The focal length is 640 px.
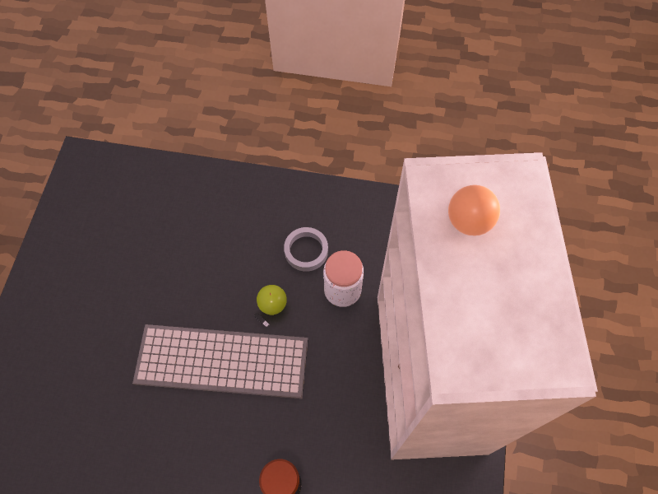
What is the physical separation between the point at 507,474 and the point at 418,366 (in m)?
1.27

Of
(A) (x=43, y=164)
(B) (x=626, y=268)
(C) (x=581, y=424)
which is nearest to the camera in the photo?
(C) (x=581, y=424)

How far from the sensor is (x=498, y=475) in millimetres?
1276

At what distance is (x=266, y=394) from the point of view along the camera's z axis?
4.368 feet

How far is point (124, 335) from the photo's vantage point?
4.587 feet

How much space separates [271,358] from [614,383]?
133.0 centimetres

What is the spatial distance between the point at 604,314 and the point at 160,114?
1843 mm

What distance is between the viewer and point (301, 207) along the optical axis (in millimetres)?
1530

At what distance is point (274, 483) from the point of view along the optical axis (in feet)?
3.83

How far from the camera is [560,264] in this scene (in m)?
0.84

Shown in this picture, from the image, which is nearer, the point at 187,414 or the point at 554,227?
the point at 554,227

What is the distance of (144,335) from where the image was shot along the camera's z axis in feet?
4.54

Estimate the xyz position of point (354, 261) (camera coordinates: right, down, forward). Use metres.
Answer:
(0.054, 0.030, 1.327)

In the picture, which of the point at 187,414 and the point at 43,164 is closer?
the point at 187,414

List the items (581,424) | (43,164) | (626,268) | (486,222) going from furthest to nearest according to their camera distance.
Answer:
(43,164) → (626,268) → (581,424) → (486,222)

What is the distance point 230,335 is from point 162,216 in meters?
0.35

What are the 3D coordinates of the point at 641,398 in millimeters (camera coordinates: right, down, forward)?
(1025, 496, 2097)

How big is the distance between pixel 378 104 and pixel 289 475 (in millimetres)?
1757

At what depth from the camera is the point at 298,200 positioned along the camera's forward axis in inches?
60.54

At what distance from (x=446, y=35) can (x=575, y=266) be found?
1.14 m

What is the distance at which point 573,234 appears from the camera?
7.698 ft

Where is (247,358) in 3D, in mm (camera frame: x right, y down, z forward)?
(-174, 237, 1359)
